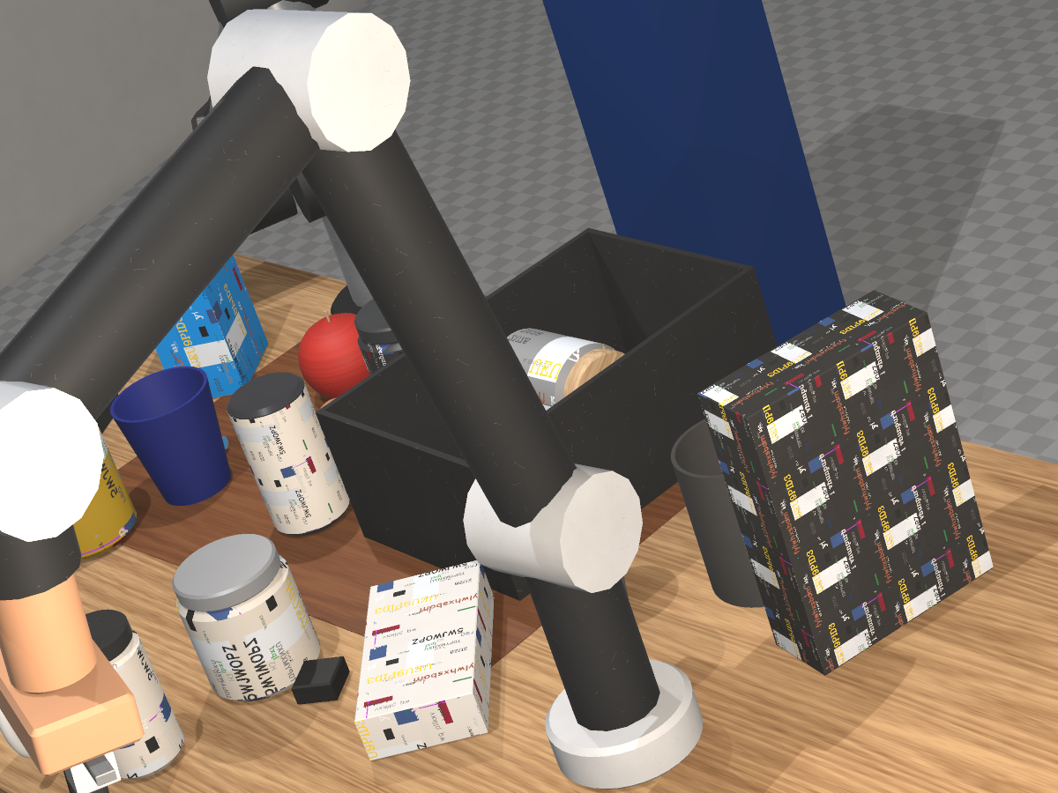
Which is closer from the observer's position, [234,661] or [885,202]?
[234,661]

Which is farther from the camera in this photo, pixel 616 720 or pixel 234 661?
pixel 234 661

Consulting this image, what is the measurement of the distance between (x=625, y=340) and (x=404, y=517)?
0.994ft

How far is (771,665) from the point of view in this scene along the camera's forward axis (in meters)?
1.806

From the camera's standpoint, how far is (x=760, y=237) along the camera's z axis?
11.466 feet

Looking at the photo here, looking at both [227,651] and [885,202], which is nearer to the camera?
[227,651]

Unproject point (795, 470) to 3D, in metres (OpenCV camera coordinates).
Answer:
(0.173, 0.048, 1.712)

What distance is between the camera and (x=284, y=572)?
1947 mm

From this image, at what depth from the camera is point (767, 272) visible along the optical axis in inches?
138.43

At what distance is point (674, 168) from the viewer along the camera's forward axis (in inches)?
134.92

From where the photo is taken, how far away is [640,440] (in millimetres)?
2014

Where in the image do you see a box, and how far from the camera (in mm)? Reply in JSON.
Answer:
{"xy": [426, 661], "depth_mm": 1869}

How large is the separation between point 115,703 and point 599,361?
0.726 meters

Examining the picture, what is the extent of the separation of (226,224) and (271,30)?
4.95 inches

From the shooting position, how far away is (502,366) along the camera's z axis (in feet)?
5.242

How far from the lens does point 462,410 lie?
160.2cm

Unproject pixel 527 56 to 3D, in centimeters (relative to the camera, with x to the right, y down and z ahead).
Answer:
(-0.3, -68.8, 534.3)

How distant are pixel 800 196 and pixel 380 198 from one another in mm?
2075
